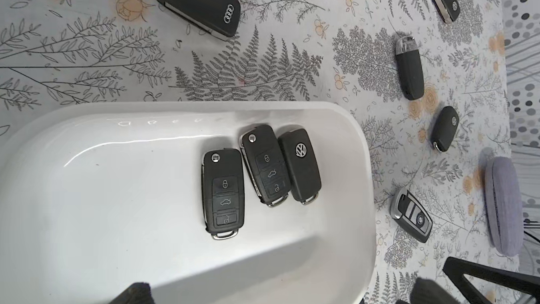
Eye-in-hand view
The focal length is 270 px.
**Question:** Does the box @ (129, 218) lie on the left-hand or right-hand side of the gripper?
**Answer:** That's left.

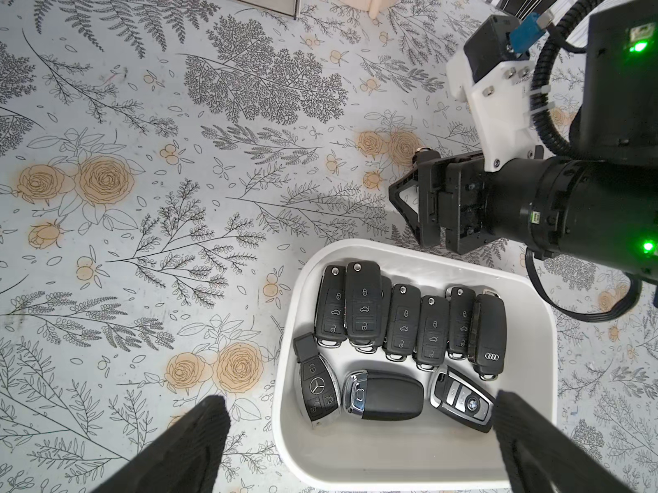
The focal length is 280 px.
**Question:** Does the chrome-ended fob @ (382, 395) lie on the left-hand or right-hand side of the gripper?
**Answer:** That's right.

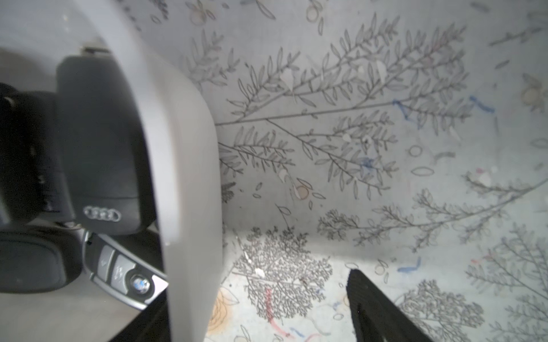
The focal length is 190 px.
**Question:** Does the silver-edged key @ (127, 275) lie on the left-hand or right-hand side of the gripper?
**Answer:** That's left.

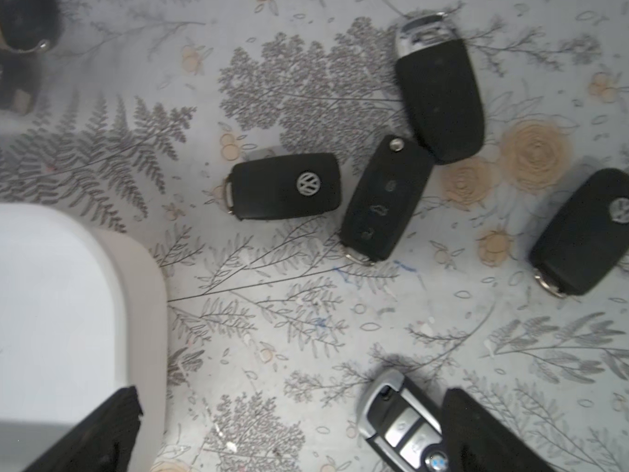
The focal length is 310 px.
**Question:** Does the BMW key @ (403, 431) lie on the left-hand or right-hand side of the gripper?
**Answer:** That's right.

